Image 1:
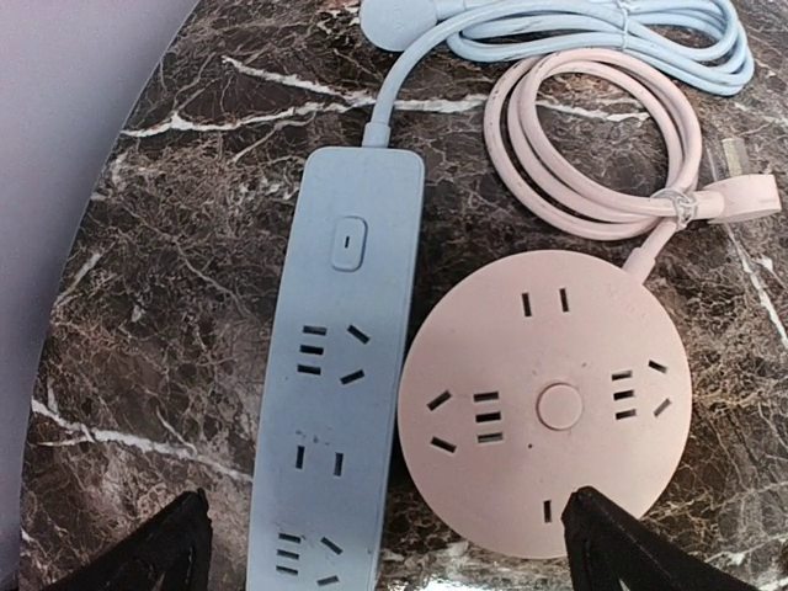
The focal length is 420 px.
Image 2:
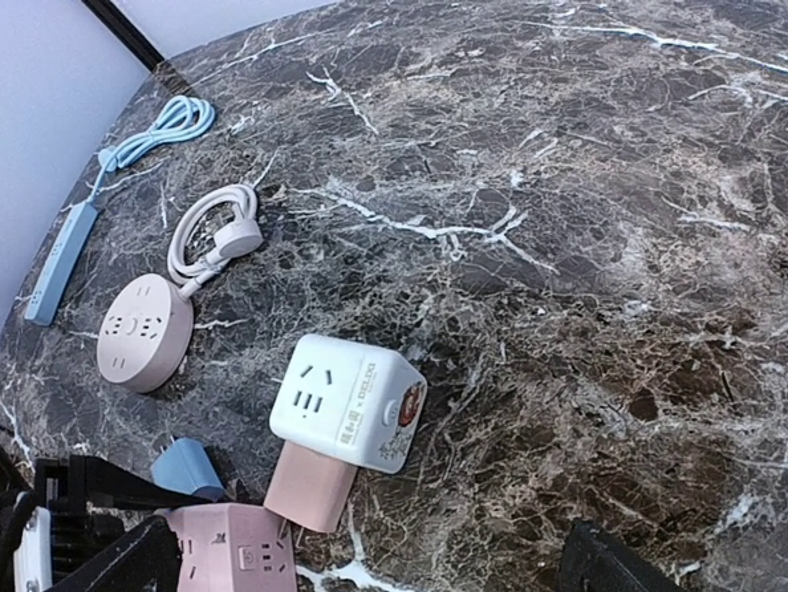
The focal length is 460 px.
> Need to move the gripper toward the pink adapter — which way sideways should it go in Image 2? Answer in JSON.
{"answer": "left"}
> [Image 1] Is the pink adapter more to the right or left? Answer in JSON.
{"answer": "right"}
